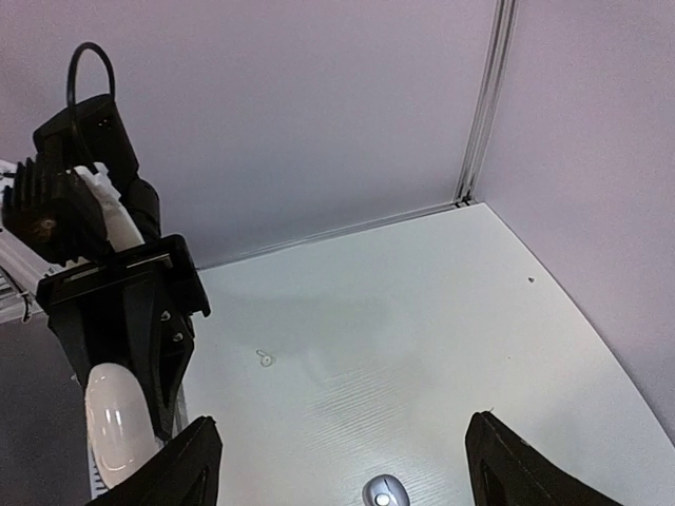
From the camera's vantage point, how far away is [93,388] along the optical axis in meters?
0.117

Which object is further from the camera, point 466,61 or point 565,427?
point 466,61

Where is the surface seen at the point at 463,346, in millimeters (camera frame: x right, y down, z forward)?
(199, 150, 537)

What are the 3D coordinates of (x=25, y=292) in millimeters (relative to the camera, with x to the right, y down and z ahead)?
(-646, 83, 543)

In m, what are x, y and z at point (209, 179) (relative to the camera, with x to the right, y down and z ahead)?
(-0.228, -0.128, 0.598)

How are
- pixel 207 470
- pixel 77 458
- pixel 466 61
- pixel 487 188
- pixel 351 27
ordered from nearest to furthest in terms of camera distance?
pixel 207 470, pixel 77 458, pixel 351 27, pixel 466 61, pixel 487 188

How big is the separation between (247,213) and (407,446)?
49.8cm

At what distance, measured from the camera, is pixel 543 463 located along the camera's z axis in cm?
6.1

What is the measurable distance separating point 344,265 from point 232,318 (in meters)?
0.223

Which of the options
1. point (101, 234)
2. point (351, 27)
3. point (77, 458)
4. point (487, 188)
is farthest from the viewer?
point (487, 188)

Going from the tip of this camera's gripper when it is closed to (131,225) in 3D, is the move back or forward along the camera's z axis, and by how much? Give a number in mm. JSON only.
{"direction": "forward", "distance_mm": 96}

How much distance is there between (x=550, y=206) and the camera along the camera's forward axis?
0.606m

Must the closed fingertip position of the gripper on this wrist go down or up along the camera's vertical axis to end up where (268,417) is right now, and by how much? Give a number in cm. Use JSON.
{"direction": "down", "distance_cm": 17.5}

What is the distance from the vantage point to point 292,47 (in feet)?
1.626

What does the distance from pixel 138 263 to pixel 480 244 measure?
661 mm

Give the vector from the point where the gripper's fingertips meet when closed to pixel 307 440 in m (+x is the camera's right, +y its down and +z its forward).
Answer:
(-0.043, 0.197, 0.340)

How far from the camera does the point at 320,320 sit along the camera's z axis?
22.49 inches

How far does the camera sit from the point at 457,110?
68.5 cm

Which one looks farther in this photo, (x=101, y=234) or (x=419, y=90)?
(x=419, y=90)

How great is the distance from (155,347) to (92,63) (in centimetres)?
47.6

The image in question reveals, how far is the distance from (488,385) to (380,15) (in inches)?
24.02

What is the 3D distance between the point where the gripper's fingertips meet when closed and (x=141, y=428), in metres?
0.088

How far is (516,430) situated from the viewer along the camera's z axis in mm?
431

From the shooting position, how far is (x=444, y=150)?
0.750 meters

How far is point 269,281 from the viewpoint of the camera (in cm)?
62.8

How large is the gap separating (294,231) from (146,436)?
648 mm

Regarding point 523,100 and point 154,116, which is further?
point 523,100
